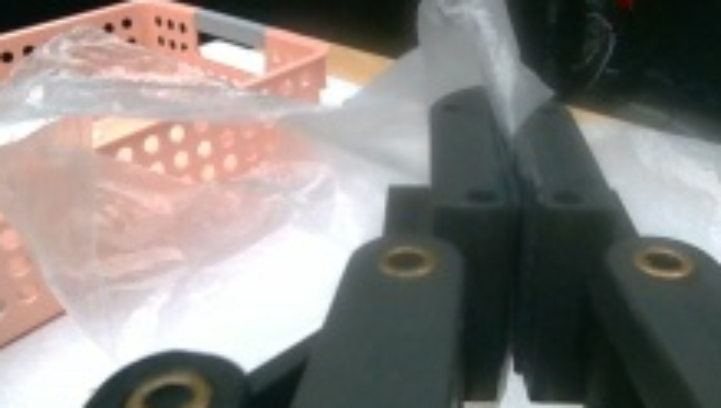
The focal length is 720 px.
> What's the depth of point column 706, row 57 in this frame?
Close to 69.8 in.
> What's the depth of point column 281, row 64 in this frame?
Close to 18.5 in.
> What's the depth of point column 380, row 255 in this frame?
Close to 2.9 in.
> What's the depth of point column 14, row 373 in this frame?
Close to 13.5 in.
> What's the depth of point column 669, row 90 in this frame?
Close to 74.1 in.
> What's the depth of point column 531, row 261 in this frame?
Close to 3.1 in.
